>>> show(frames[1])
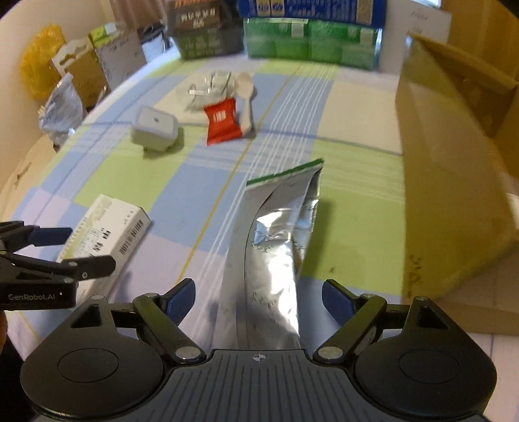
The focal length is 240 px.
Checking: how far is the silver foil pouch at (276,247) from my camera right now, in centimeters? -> The camera is separated from the silver foil pouch at (276,247) by 13.2 cm.
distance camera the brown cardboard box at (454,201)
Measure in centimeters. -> From the viewpoint of this photo, the brown cardboard box at (454,201) is 10.6 cm away.
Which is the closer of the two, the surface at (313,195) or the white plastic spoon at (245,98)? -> Depth-wise, of the surface at (313,195) and the white plastic spoon at (245,98), the nearer is the surface at (313,195).
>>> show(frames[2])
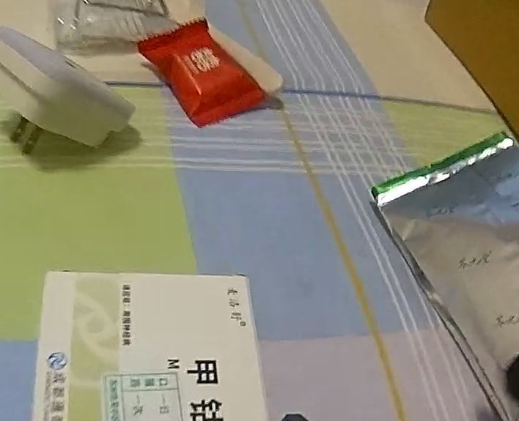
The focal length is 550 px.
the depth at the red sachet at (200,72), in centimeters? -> The red sachet at (200,72) sits 30.2 cm from the camera.
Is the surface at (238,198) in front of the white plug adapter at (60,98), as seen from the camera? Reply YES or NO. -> NO
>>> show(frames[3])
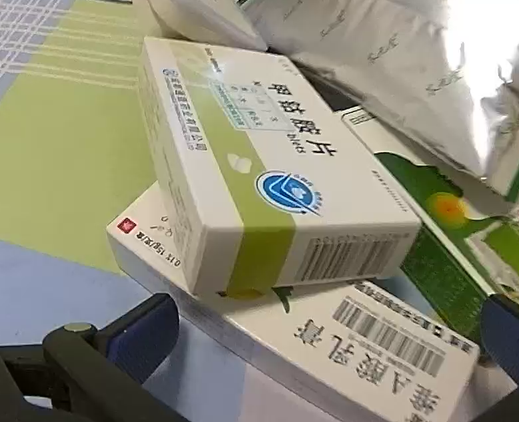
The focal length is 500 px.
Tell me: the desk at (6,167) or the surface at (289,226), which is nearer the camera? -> Of the desk at (6,167) and the surface at (289,226), the one in front from the camera's view is the surface at (289,226).
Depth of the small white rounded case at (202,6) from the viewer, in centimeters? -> Seen from the camera, the small white rounded case at (202,6) lies at a depth of 20.9 cm.
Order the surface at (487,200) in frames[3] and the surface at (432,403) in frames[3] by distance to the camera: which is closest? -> Between the surface at (487,200) in frames[3] and the surface at (432,403) in frames[3], the one that comes first in depth is the surface at (432,403) in frames[3].
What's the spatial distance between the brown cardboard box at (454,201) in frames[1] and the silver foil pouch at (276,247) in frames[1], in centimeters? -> The brown cardboard box at (454,201) in frames[1] and the silver foil pouch at (276,247) in frames[1] sit about 10.9 cm from each other.
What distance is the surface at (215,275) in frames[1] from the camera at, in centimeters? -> Relative to the camera, the surface at (215,275) in frames[1] sits at a depth of 19.3 cm.
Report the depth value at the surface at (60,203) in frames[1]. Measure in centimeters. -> The z-distance from the camera to the surface at (60,203) in frames[1] is 26.6 cm.
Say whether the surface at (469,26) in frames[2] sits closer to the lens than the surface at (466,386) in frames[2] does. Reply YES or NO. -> NO
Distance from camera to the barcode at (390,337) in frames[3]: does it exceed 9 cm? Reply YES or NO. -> YES
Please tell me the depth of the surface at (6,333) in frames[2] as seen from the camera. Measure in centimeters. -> Seen from the camera, the surface at (6,333) in frames[2] lies at a depth of 17.9 cm.
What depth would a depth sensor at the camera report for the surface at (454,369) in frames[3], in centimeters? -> The camera sees the surface at (454,369) in frames[3] at a depth of 14.1 cm.
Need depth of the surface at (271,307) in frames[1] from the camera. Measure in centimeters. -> The distance from the camera to the surface at (271,307) in frames[1] is 11.6 cm.
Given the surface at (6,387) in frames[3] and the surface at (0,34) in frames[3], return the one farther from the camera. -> Between the surface at (6,387) in frames[3] and the surface at (0,34) in frames[3], the one lying at greater depth is the surface at (0,34) in frames[3].
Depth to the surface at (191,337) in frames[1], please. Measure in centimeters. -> The surface at (191,337) in frames[1] appears at a camera distance of 16.5 cm.
